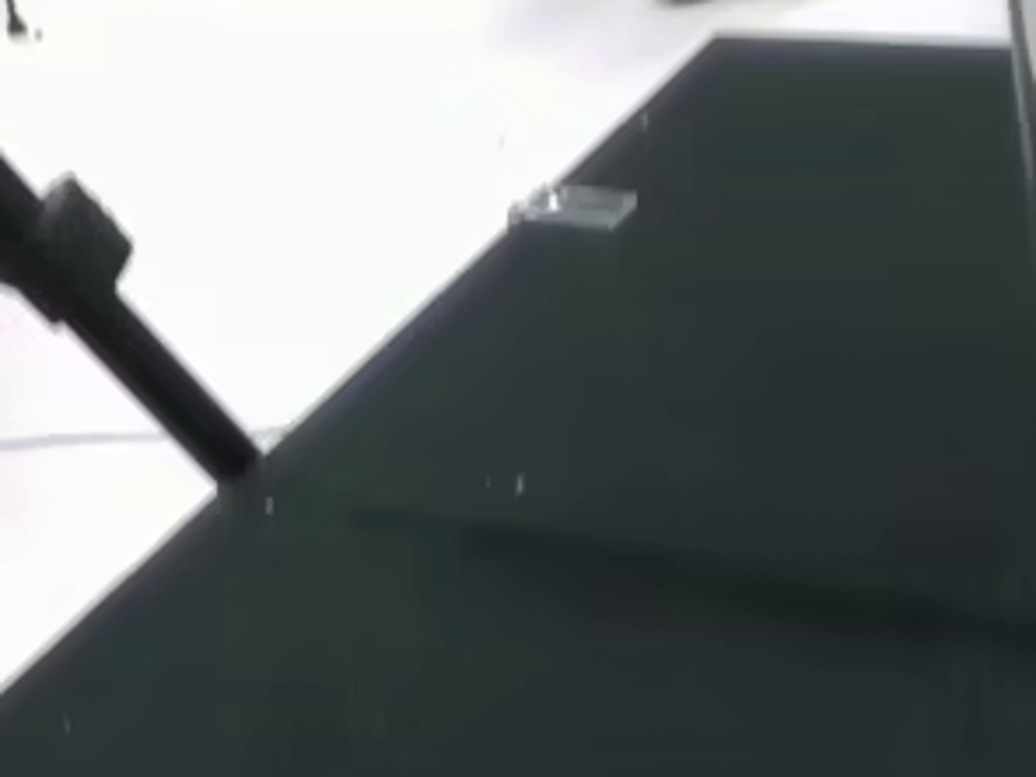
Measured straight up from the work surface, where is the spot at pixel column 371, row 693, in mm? It's 0 millimeters up.
